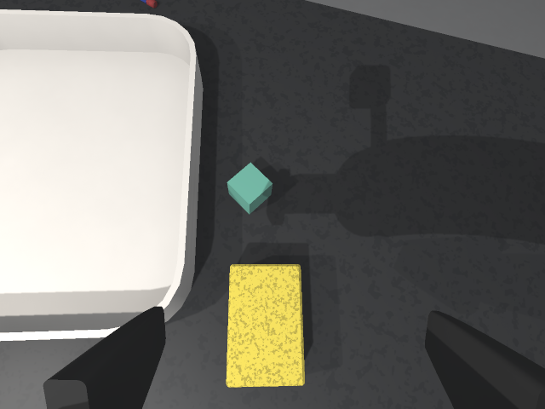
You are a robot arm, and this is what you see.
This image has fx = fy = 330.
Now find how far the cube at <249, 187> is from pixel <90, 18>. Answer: ~0.232 m
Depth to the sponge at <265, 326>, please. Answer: I'd estimate 0.247 m.
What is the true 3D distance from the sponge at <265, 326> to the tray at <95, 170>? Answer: Around 0.217 m.
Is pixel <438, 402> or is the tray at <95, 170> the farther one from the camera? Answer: I'd go with the tray at <95, 170>.
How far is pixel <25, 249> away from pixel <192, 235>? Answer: That's roughly 0.147 m.
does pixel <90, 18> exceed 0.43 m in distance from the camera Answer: no
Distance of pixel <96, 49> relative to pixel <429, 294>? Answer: I'd say 0.422 m.
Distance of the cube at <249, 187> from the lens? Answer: Its depth is about 0.293 m.
